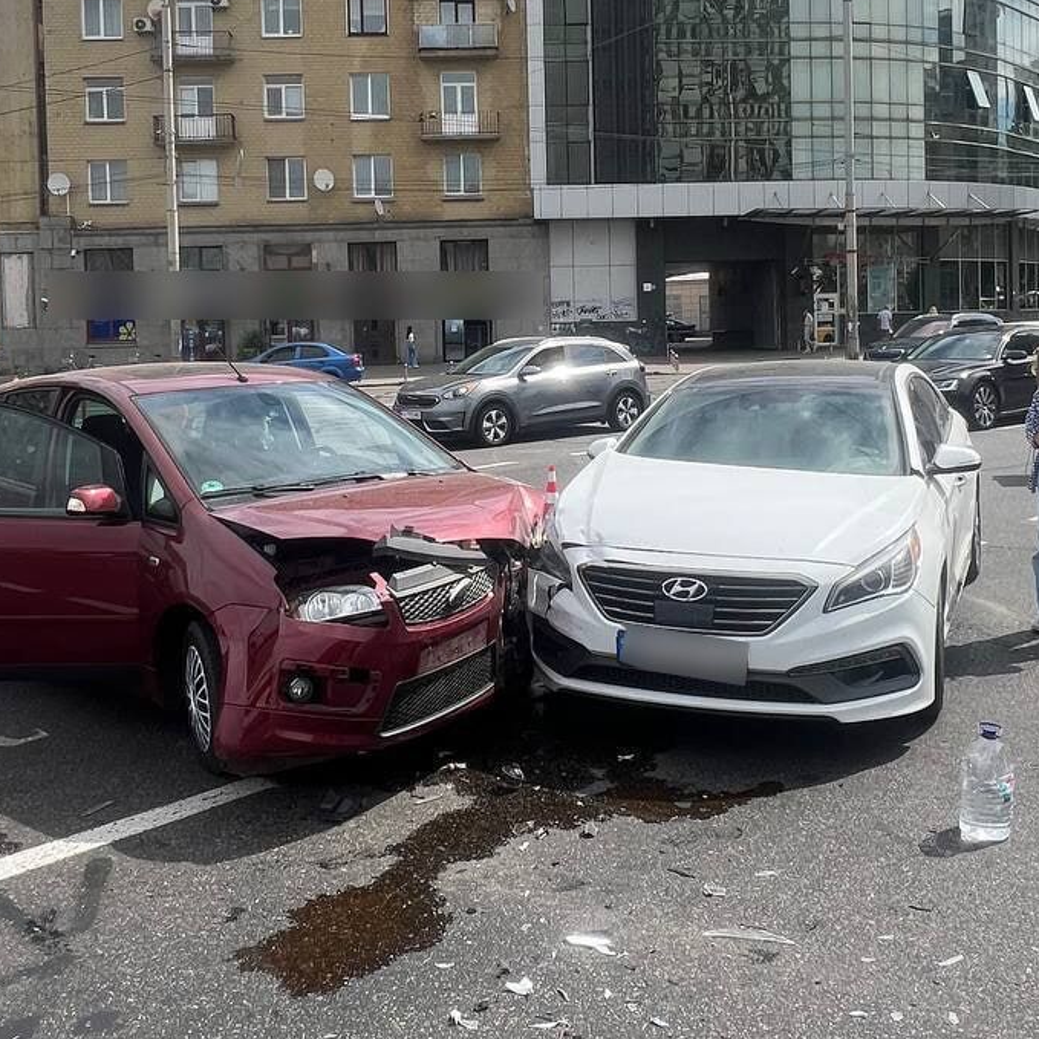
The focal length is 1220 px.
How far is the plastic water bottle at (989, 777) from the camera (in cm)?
400.8
